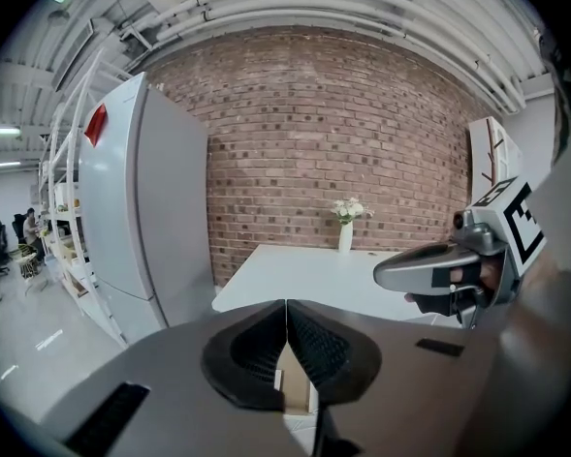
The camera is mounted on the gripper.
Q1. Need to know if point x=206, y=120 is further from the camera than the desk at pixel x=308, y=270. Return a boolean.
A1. true

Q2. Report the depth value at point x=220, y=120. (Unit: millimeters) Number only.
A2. 813

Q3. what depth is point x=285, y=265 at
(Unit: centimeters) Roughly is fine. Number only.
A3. 69

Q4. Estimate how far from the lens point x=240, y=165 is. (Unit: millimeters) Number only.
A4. 872

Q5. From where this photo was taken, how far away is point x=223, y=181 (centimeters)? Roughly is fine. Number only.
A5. 90

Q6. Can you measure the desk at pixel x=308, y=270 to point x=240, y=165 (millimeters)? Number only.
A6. 751

